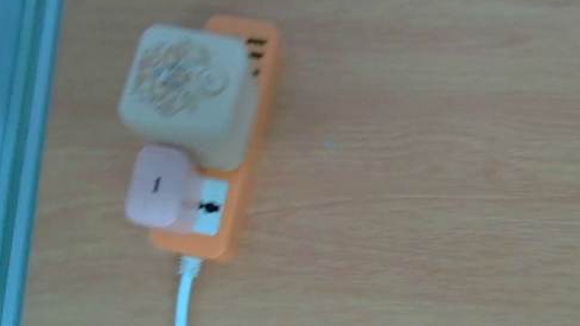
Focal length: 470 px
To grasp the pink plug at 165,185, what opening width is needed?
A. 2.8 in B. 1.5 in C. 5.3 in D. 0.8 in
B. 1.5 in
